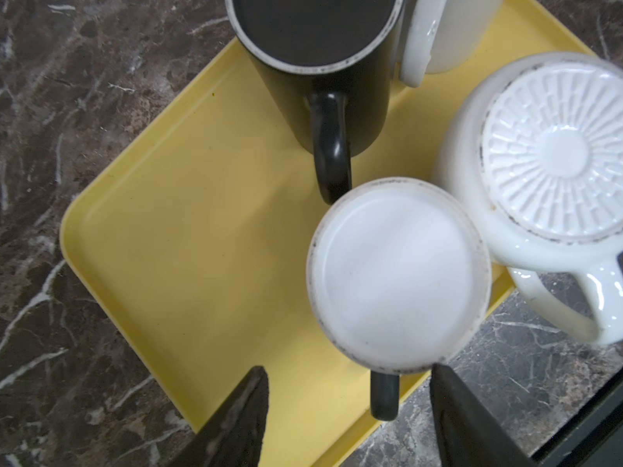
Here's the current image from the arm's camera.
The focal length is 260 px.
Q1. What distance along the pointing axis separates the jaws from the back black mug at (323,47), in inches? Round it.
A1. It's 3 inches.

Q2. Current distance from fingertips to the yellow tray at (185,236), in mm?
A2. My estimate: 180 millimetres.

